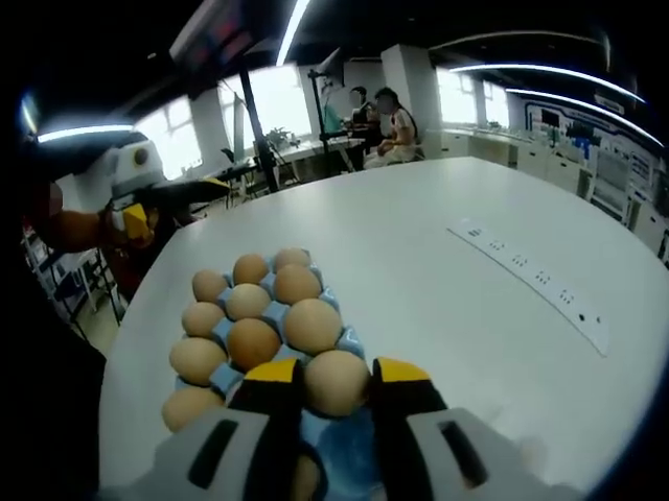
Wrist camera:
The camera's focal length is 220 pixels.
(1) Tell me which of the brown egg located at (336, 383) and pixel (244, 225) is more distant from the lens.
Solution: Pixel (244, 225) is more distant.
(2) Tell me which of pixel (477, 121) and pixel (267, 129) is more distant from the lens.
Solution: Pixel (477, 121) is more distant.
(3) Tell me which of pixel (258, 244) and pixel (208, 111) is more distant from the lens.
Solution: Pixel (208, 111) is more distant.
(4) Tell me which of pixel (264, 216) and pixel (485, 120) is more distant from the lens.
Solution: Pixel (485, 120) is more distant.
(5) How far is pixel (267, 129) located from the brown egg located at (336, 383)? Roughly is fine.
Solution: Approximately 4.3 m.
